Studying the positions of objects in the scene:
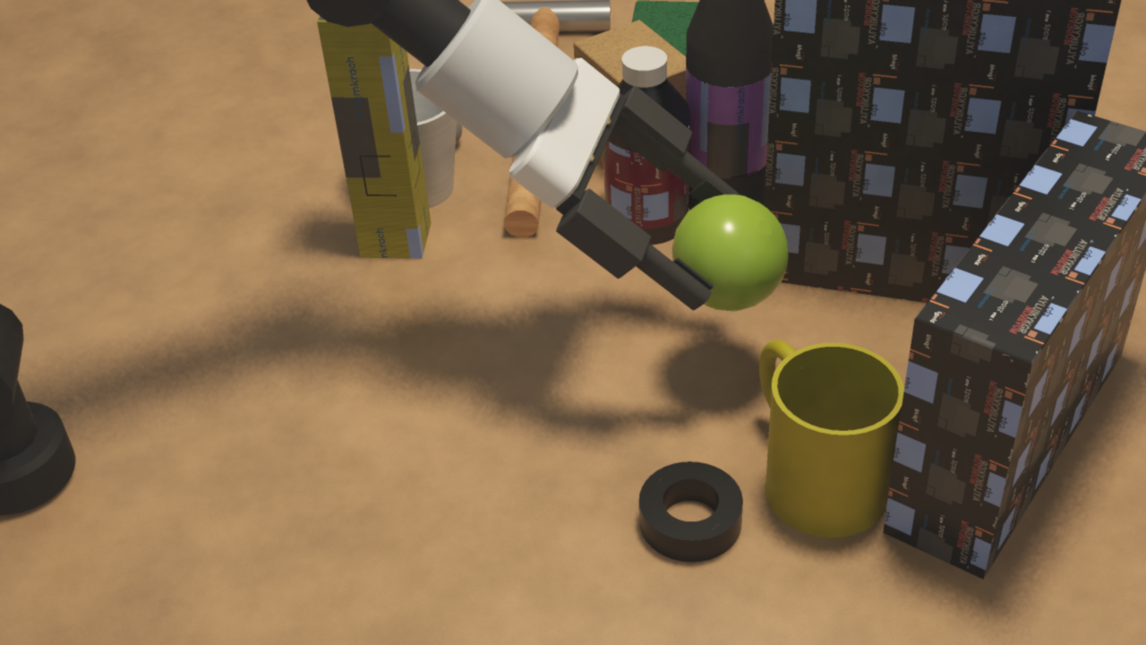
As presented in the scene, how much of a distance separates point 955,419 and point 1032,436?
53 millimetres

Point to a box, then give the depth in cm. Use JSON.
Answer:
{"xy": [377, 139], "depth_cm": 97.0}

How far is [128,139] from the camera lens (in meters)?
1.167

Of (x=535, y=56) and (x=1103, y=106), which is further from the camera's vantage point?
(x=1103, y=106)

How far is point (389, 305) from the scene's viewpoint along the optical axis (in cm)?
100.2

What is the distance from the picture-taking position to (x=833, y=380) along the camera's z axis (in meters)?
0.845

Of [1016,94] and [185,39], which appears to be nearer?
[1016,94]

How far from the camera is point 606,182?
3.359 ft

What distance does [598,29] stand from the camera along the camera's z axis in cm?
124.4

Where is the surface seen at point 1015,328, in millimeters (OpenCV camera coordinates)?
(216, 3, 714)

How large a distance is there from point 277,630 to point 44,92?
621 millimetres

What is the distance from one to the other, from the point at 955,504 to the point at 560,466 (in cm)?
23.6

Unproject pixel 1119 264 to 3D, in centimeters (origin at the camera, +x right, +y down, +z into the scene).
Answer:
(29.9, -3.2, 79.9)

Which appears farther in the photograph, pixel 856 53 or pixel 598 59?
pixel 598 59

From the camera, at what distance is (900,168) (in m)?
0.912

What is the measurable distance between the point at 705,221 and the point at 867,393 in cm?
13.6

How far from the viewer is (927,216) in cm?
93.0

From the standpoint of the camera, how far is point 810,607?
798 millimetres
